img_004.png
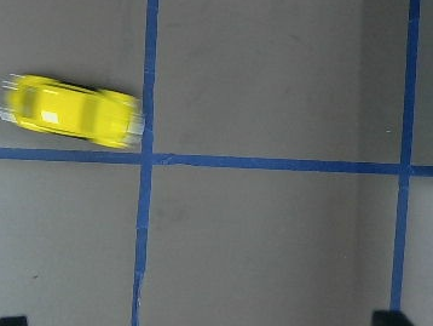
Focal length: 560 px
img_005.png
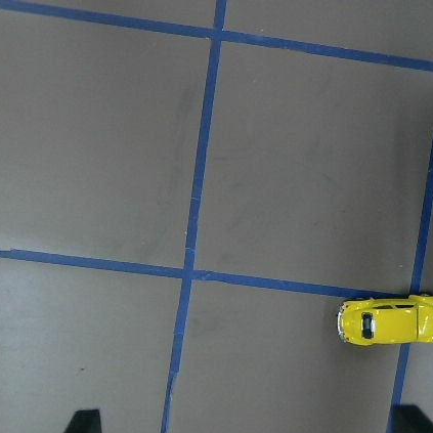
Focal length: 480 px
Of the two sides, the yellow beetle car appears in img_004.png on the left.
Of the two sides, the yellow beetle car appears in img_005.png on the right.
